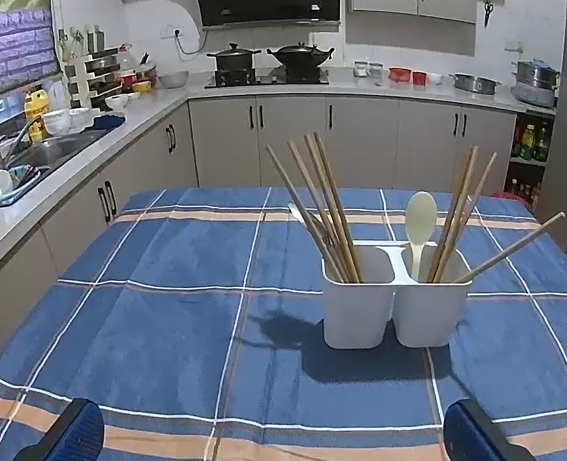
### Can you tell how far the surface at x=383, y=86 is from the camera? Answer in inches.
I'd estimate 88.6 inches.

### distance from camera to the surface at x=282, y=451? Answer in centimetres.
About 30.9 centimetres.

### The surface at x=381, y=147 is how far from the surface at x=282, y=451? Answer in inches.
roughly 85.9 inches

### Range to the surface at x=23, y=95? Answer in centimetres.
Close to 149.4 centimetres.

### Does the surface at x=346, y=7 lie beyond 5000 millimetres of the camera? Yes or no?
No.

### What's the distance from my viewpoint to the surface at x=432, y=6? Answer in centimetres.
Looks like 208.9 centimetres.

